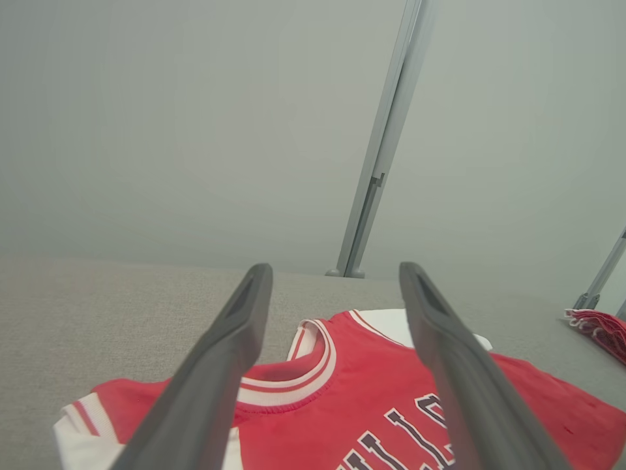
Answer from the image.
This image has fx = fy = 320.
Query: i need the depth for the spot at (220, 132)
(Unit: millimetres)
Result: 625 mm from the camera.
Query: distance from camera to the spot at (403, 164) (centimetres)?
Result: I'd estimate 75 cm.
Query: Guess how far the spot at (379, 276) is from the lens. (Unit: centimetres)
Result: I'd estimate 86 cm.
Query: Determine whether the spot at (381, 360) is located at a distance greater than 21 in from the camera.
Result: No.
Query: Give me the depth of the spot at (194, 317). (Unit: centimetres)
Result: Around 33 cm.
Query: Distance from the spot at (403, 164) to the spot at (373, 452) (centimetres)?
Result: I get 65 cm.
